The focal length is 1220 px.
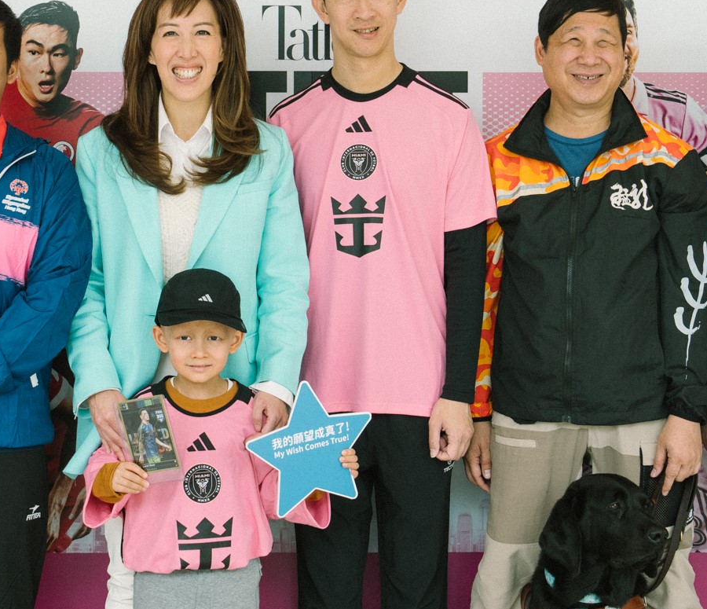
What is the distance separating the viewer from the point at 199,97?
2.59m

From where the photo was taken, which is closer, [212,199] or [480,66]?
[212,199]

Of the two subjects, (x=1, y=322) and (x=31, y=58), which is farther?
(x=31, y=58)

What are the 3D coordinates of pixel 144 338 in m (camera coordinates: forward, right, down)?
(2.54, -0.44, 0.07)

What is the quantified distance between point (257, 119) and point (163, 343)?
0.57 m

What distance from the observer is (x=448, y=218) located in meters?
2.67

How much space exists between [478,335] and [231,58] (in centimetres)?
80

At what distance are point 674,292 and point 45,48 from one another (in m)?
1.57

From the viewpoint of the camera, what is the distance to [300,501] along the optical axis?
2430mm

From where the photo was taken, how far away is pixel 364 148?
268 centimetres

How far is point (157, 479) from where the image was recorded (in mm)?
2442

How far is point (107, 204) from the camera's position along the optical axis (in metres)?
2.57

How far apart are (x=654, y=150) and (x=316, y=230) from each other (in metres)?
0.75

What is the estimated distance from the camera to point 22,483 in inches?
98.1

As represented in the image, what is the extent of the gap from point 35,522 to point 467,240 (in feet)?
3.61

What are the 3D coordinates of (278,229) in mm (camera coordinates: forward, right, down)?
(2577, -160, -159)

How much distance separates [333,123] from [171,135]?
368 mm

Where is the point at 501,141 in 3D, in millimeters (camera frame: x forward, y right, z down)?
(2755, 330, -366)

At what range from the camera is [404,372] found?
2.67m

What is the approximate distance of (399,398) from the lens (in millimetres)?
2665
